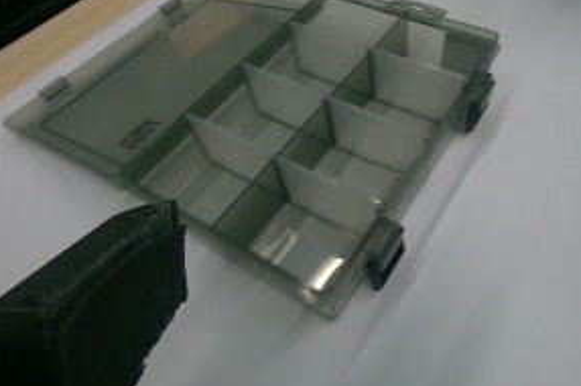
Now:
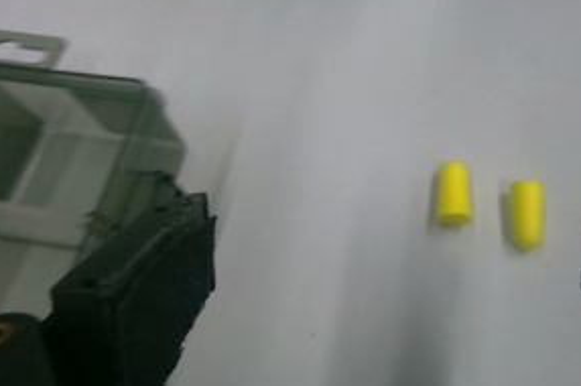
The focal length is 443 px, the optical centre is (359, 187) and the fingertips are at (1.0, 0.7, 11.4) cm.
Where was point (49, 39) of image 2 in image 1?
[438, 9]
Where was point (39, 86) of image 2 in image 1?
[430, 27]
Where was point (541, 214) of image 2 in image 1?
out of view
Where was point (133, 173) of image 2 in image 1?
[467, 89]
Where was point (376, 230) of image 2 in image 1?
out of view
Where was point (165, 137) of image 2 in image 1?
[487, 72]
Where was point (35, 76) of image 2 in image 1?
[434, 20]
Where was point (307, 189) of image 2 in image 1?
[554, 125]
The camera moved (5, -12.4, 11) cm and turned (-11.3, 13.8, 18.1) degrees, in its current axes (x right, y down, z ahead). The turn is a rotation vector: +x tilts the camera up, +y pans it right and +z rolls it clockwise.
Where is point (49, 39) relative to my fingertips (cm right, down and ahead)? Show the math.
In image 1: (438, 9)
Lens distortion: small
With the camera's turn undone = (438, 9) rotated by (11.3, -13.8, -18.1) degrees = (254, -103)
Disparity in x = 254 - 49 = 205 px
Pixels from centre = 254 - 359 = -105 px
Depth = (focal length · move right - pixels from centre · move ahead) / disparity = (443 · 5 - (-105) · 11) / 205 = (2215 - (-1155)) / 205 = 3370 / 205 = 16.4 cm
Right of the camera ≈ -11.6 cm
Down from the camera ≈ -5.6 cm
Offset = (right, down, depth) - fingertips = (-11.6, -5.6, 16.4) - (1.0, 0.7, 11.4) = (-12.6, -6.3, 5.0) cm
Between the fingers? no
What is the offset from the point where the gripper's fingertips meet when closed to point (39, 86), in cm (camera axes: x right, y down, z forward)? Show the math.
In image 1: (430, 27)
Lens distortion: small
With the camera's turn undone = (430, 27) rotated by (11.3, -13.8, -18.1) degrees = (252, -79)
Disparity in x = 252 - 39 = 213 px
Pixels from centre = 252 - 359 = -107 px
Depth = (focal length · move right - pixels from centre · move ahead) / disparity = (443 · 5 - (-107) · 11) / 213 = (2215 - (-1177)) / 213 = 3392 / 213 = 15.9 cm
Right of the camera ≈ -11.6 cm
Down from the camera ≈ -3.7 cm
Offset = (right, down, depth) - fingertips = (-11.6, -3.7, 15.9) - (1.0, 0.7, 11.4) = (-12.6, -4.4, 4.5) cm
Between the fingers? no
